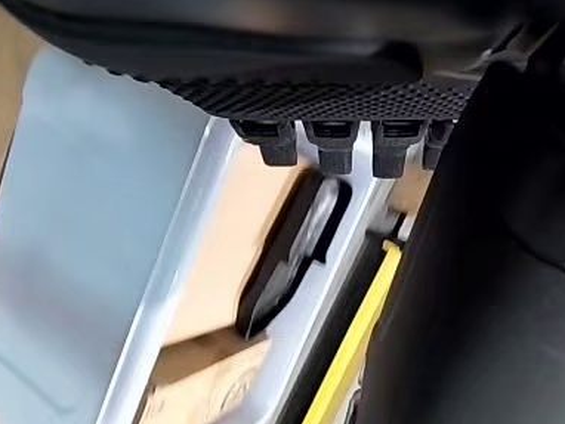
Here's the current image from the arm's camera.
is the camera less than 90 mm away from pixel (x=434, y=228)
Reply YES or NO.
YES

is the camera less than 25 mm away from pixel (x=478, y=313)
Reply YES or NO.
NO

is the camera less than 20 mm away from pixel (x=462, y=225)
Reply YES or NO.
NO

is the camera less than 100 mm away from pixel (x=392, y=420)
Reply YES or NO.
YES

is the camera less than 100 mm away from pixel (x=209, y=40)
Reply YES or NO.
YES

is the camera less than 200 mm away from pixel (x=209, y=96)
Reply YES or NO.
YES

